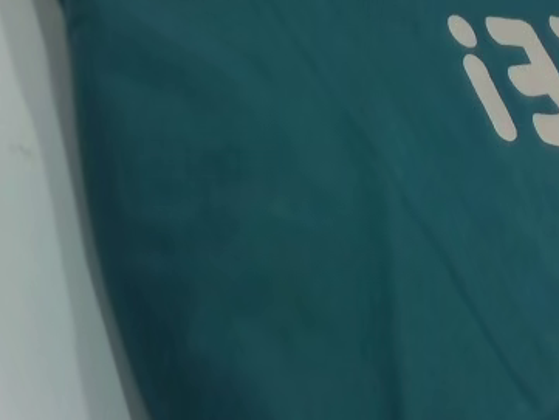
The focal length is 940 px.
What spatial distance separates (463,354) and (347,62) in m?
0.091

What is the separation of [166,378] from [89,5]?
3.60 inches

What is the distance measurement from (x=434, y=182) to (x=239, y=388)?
0.104 metres

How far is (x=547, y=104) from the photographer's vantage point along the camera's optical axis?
1.113 feet

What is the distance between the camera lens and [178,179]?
0.716 ft

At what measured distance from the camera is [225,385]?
200mm

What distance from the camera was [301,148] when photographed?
248 mm

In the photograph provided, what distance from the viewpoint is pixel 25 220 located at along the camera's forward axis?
20.2 cm

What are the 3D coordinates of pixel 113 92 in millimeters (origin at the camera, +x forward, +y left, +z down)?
(220, 38, -27)

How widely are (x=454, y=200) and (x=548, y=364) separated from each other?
0.176ft

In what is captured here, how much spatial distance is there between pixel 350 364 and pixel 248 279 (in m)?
0.033

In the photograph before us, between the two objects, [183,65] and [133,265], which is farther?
[183,65]

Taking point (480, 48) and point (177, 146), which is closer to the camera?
point (177, 146)

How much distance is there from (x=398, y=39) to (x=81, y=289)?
147mm

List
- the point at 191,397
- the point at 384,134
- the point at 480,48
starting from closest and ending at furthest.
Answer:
the point at 191,397 → the point at 384,134 → the point at 480,48

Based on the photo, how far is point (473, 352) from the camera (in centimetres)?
25.1

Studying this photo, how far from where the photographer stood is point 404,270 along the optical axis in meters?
0.251

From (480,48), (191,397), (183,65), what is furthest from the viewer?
(480,48)

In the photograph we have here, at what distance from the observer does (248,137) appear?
0.237m

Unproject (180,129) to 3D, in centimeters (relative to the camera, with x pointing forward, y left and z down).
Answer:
(22.5, 2.4, -1.9)

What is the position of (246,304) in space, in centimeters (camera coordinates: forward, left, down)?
(21.2, 0.7, 2.1)

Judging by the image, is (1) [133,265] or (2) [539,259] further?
(2) [539,259]

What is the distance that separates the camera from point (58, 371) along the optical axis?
0.621 feet
